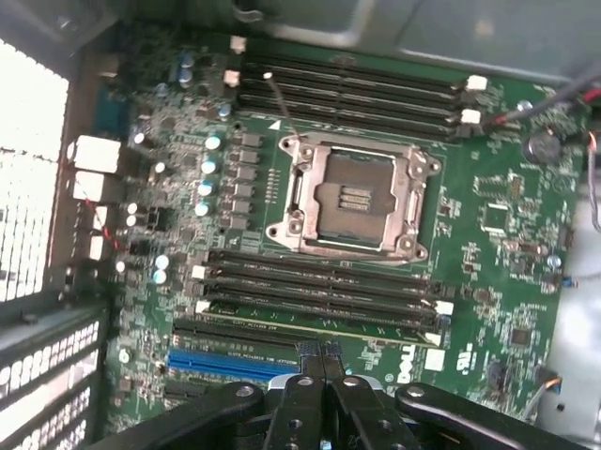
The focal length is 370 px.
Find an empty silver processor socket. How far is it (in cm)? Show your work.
Position in the image: (353, 193)
Endpoints: (287, 190), (421, 208)
Size in the image = sqrt((421 - 287)^2 + (208 - 190)^2) = 135 px
Actual size: about 8.4 cm
Distance = focal length * actual size / size in the image = 370 * 8.4 / 135 = 23.0 cm
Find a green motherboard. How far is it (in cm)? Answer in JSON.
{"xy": [512, 225], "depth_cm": 23.5}
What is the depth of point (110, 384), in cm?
23.5
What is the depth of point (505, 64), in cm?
22.2
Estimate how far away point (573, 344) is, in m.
0.24
